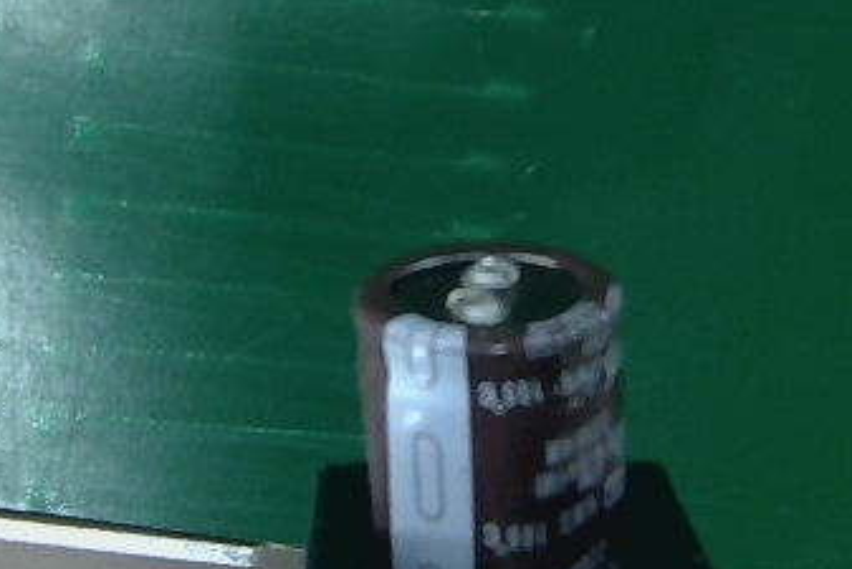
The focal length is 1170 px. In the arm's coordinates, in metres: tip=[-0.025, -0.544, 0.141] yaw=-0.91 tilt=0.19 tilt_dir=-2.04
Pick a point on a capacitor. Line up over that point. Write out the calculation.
Capacitor: pixel (496, 443)
Where the gripper would land: (486, 538)
Error right in the image ≈ -0.003 m
Error up in the image ≈ 0.029 m
Image right, in the arm's axes = (cos(yaw), sin(yaw)) = (cos(-0.91), sin(-0.91)) = (0.614, -0.790)
Image up, in the arm's axes = (-sin(yaw), cos(yaw)) = (0.790, 0.614)
Move = error right · image right + error up · image up = -0.003 · (0.614, -0.790) + 0.029 · (0.790, 0.614) = (0.021, 0.020) m
Target = tip + move = (-0.025, -0.544) + (0.021, 0.020) = (-0.004, -0.524) m
Length of the move = √(0.021² + 0.020²) = 0.029 m
Lined up before the move (within 0.02 m)? 0.029 ≥ 0.02, so no
